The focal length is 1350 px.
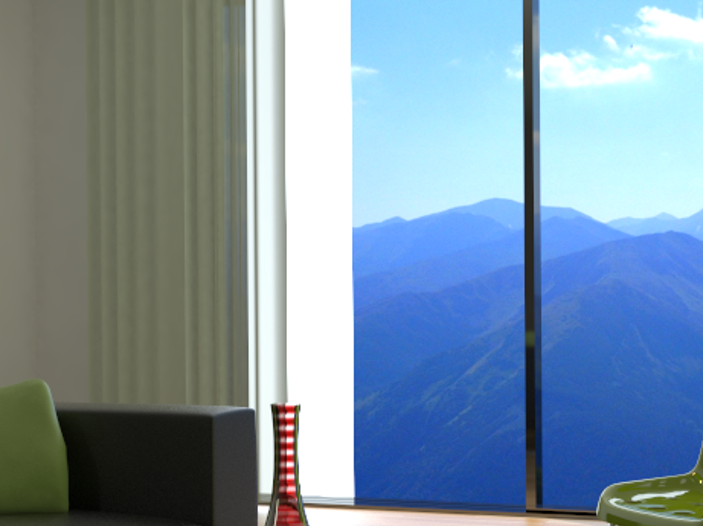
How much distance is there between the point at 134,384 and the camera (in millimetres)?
6216

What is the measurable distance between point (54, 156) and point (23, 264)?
53 cm

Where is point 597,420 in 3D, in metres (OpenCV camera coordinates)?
(2.13, 1.37, 11.59)

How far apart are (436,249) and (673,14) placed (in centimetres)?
287

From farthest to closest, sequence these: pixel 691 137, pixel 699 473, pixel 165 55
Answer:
pixel 691 137, pixel 165 55, pixel 699 473

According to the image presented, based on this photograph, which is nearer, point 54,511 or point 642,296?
point 54,511

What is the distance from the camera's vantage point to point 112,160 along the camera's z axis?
6266mm

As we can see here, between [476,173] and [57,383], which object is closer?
[57,383]

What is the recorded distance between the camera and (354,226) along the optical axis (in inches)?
461

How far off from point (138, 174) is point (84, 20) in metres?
0.84

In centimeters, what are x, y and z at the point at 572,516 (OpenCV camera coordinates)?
(91, 104, 547)

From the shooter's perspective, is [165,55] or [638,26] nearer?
[165,55]

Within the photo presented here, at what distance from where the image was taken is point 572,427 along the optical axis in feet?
38.2

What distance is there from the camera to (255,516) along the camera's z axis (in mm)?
3712

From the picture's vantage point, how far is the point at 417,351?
464 inches

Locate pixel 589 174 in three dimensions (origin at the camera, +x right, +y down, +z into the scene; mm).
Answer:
(2070, -771, 11668)

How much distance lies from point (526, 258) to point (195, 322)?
1.53 meters

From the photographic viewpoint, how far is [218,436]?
11.6ft

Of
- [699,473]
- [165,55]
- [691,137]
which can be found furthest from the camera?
[691,137]

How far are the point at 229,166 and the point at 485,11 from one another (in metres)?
6.33

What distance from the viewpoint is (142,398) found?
20.2 feet

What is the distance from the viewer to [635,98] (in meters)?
11.6

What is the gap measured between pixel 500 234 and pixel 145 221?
19.8 feet
